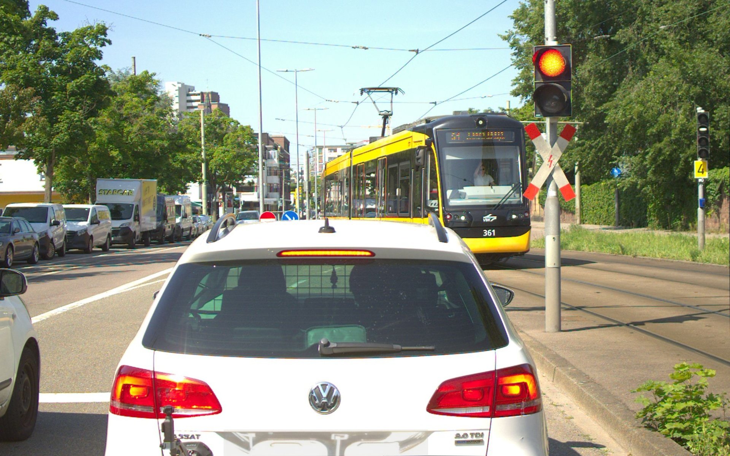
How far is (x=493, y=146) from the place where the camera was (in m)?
29.9

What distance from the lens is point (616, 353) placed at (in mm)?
11821

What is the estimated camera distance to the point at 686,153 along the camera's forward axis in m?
51.9

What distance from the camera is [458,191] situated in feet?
96.9

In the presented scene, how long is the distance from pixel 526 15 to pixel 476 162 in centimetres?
3006

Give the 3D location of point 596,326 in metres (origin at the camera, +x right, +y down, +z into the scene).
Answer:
(2.60, 1.15, 14.51)

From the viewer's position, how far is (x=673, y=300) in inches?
720

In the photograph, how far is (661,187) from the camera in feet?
181

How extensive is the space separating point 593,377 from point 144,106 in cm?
5715

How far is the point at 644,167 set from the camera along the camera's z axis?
60.0 meters

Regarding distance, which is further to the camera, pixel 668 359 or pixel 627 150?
pixel 627 150

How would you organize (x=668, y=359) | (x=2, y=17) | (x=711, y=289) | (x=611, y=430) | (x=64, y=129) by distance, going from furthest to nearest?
(x=64, y=129) → (x=2, y=17) → (x=711, y=289) → (x=668, y=359) → (x=611, y=430)

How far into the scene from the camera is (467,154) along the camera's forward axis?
30012 millimetres

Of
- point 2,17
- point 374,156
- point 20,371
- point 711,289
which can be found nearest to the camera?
point 20,371

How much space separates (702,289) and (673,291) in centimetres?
88

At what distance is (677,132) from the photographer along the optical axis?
2051 inches

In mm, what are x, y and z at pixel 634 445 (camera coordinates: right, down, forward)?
(1681, 1364, 8050)

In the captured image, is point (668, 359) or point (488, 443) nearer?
point (488, 443)

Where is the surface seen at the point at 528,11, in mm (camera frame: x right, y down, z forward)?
(7604, -9625, 59576)

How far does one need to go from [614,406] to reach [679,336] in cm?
464

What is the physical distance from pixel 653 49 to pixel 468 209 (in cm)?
2830

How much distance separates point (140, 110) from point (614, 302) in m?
50.1

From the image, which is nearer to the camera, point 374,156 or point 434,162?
point 434,162
